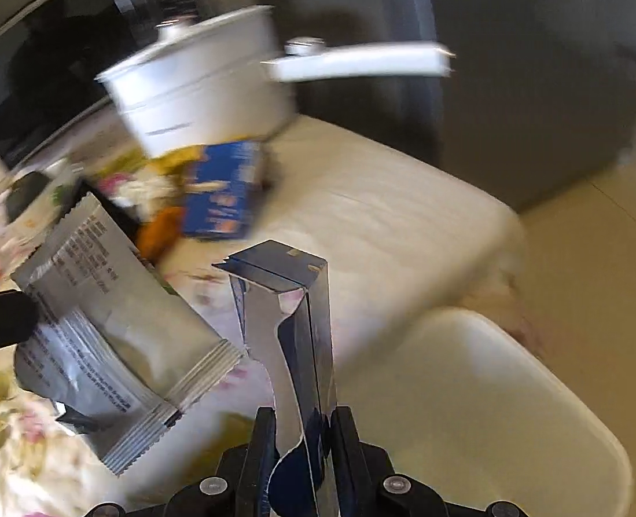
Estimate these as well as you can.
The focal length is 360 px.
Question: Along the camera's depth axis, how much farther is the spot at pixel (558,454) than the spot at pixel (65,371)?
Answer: Around 99 millimeters.

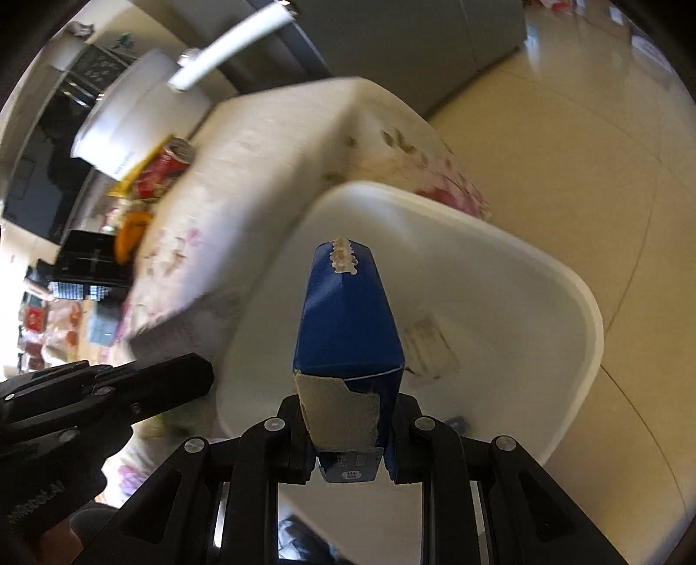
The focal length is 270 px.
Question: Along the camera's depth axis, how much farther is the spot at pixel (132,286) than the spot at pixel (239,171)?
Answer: Around 47 millimeters.

